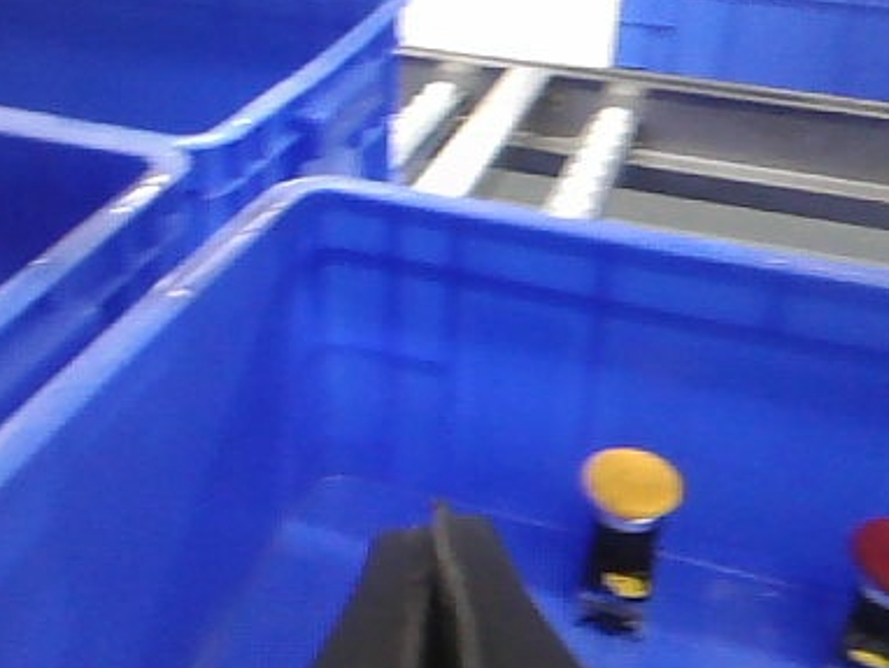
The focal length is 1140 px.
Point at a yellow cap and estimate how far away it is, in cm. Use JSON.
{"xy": [634, 485], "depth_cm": 46.0}
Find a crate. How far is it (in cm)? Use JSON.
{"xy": [850, 38], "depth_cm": 139.0}
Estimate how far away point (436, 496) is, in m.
0.553
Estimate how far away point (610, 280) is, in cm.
47.4
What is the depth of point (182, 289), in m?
0.418
